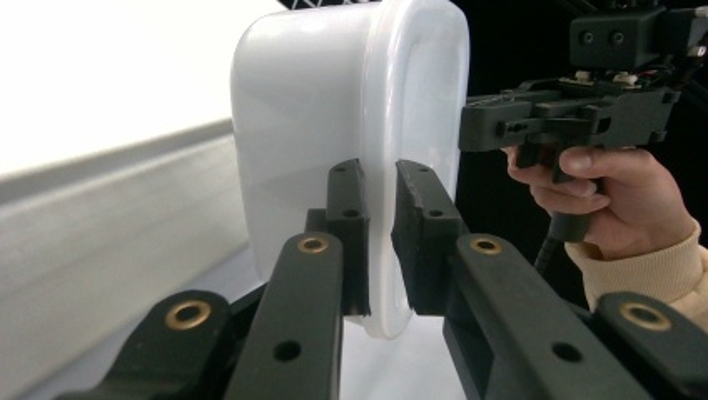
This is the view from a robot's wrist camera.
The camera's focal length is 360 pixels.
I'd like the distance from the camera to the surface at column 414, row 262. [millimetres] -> approx. 87 millimetres
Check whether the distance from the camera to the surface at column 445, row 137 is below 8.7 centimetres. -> nope
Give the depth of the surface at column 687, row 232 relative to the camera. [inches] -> approx. 10.2 inches
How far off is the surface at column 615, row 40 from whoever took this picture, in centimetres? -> approx. 21.4 centimetres
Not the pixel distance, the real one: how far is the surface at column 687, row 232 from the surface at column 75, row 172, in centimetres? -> approx. 51.5 centimetres
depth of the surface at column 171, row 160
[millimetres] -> approx. 410 millimetres
